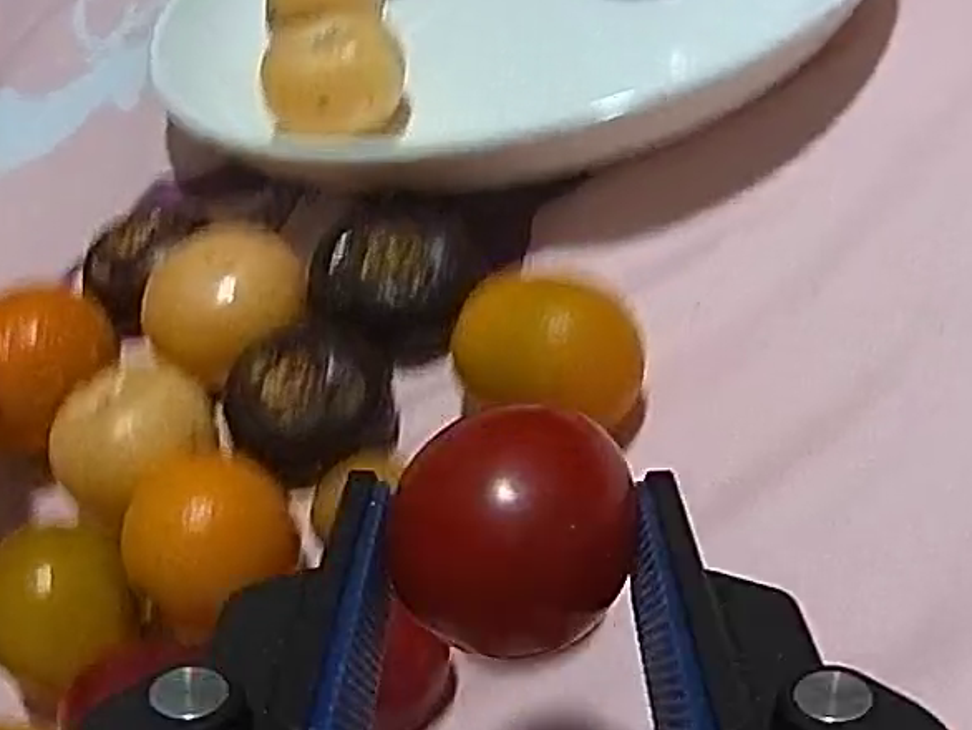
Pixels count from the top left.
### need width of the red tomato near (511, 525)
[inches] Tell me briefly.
A grasp on the red tomato near (511, 525) requires a jaw opening of about 1.1 inches.

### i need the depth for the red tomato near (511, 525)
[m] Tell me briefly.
The red tomato near (511, 525) lies at roughly 0.105 metres from the camera.

